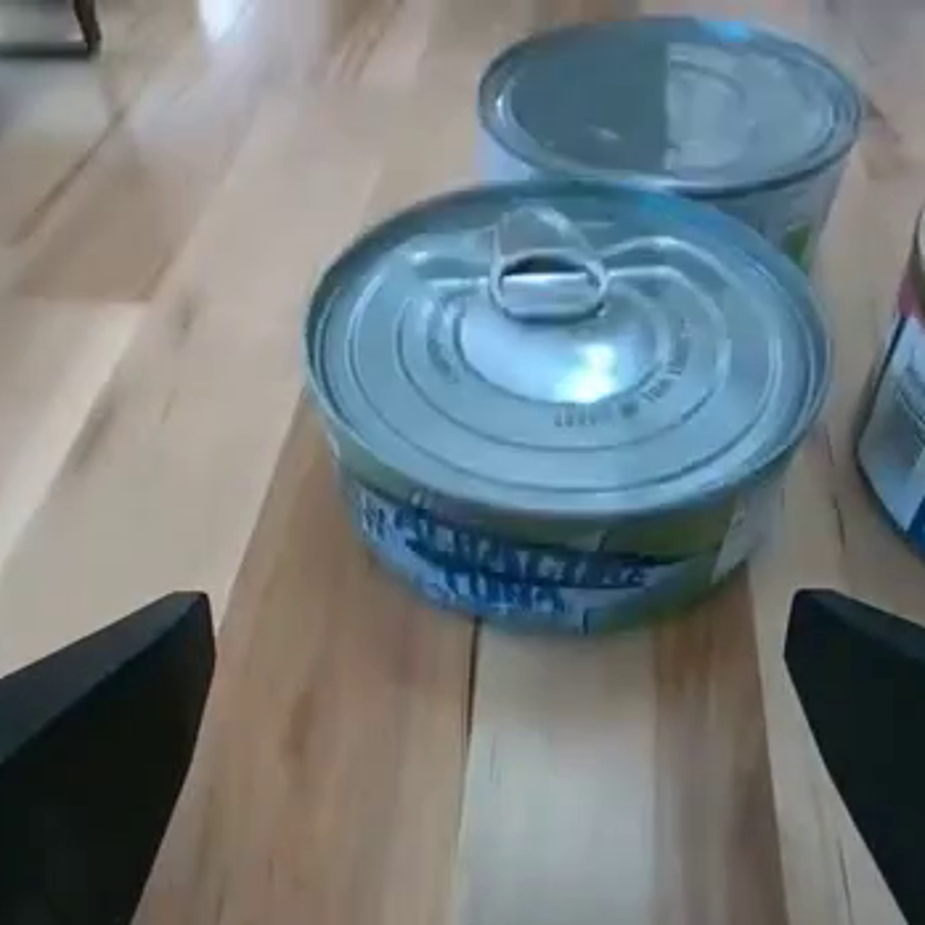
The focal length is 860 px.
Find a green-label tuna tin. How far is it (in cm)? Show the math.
Pixel: (565, 340)
Endpoints: (316, 405), (820, 405)
Size in the image = 820 - 316 = 504 px
True size ≈ 7.4 cm
Depth = focal length · true size / size in the image = 860 · 7.4 / 504 = 12.6 cm
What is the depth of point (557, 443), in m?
0.12
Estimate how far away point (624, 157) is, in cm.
17.6
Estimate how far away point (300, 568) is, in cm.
15.2
